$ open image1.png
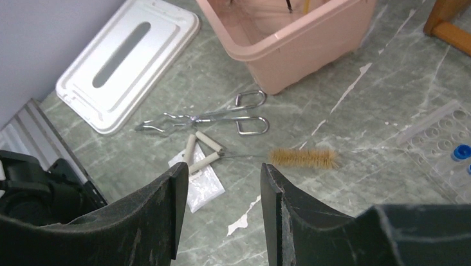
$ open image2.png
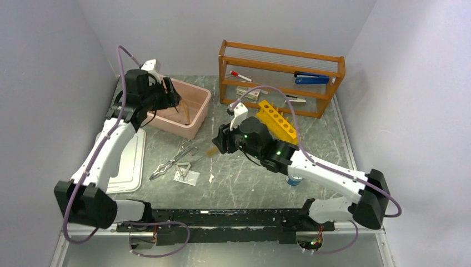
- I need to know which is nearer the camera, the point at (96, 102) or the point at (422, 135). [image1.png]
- The point at (422, 135)
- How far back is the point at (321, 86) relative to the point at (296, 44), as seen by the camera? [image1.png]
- About 98 mm
